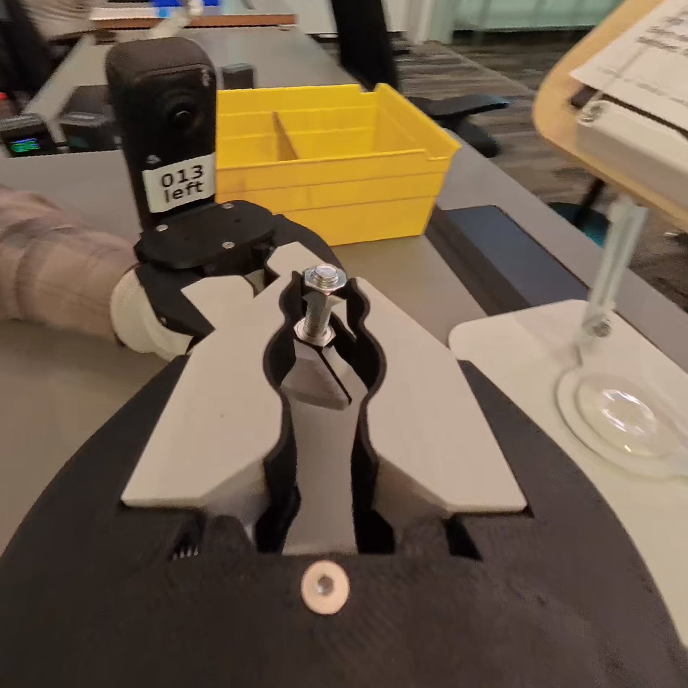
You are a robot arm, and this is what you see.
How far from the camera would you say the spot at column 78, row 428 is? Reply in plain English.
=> It's about 0.259 metres away.
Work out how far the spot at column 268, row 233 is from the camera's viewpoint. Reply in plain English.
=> The spot at column 268, row 233 sits about 0.205 metres away.
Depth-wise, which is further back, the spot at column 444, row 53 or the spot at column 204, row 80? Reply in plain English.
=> It's the spot at column 444, row 53.
